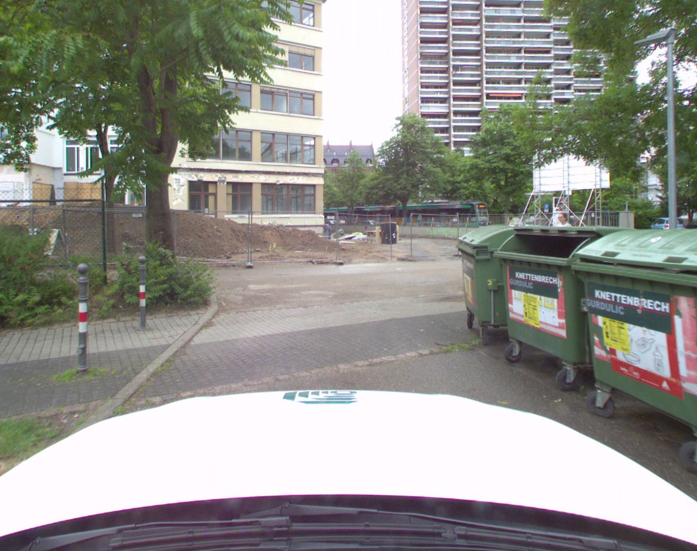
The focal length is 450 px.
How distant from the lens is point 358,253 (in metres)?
22.4

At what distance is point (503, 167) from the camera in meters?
37.7

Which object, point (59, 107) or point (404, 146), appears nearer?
point (59, 107)

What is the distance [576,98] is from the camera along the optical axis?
11.0 metres

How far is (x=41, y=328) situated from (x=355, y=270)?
10.0 m

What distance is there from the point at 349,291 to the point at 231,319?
382 cm

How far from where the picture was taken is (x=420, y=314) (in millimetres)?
7818

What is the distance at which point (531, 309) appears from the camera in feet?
15.9

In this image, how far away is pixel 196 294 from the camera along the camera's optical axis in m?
7.84

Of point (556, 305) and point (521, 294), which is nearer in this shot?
point (556, 305)

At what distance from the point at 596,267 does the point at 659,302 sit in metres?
0.51

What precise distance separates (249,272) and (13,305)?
8.16 metres

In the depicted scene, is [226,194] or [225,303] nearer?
[225,303]

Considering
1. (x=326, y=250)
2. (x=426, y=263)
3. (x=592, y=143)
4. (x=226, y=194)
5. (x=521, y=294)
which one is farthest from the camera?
(x=226, y=194)

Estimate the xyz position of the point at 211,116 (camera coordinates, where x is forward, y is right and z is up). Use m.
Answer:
(6.83, -2.19, 2.48)

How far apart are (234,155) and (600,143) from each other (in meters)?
34.2

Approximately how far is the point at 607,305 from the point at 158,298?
21.6 ft

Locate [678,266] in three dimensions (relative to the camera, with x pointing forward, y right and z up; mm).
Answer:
(3003, 2027, 72)

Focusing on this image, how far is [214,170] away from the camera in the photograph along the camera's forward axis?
3371cm

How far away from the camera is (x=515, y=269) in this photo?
501 centimetres

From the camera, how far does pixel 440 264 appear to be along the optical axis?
17198mm

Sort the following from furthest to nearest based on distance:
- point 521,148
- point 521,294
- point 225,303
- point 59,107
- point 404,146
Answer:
point 404,146, point 521,148, point 225,303, point 59,107, point 521,294

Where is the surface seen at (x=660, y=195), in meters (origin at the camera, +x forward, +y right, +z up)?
(47.77, 31.22, 8.19)
